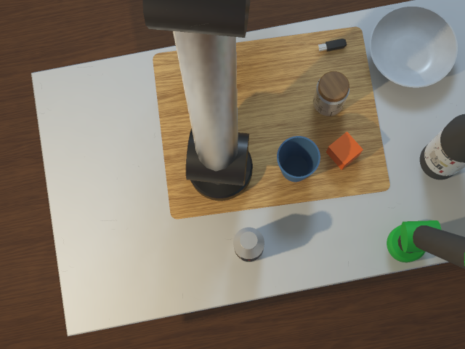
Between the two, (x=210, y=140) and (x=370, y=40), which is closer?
(x=210, y=140)

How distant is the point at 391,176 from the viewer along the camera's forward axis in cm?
134.2

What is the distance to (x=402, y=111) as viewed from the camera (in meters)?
1.37

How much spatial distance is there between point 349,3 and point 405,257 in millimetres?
1024

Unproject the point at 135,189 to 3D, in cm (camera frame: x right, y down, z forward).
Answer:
(-18.7, 2.9, 134.9)

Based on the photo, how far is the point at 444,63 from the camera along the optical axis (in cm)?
136.2

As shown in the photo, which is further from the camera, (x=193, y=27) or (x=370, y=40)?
(x=370, y=40)

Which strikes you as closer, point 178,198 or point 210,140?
point 210,140

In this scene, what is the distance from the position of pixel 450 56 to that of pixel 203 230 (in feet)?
1.92

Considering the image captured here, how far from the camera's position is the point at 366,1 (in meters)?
2.06

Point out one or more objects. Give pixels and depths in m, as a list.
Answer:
- bottle [248, 244]: 1.193 m
- bowl [413, 46]: 1.389 m

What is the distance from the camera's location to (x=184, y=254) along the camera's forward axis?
132.1cm

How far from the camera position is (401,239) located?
1211mm

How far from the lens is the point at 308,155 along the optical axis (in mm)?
1316

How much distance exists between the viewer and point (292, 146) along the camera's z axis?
4.271 ft

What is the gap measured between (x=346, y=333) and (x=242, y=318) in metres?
0.28

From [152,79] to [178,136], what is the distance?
129mm

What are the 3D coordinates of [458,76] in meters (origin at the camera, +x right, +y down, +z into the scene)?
(0.446, -0.192, 1.378)
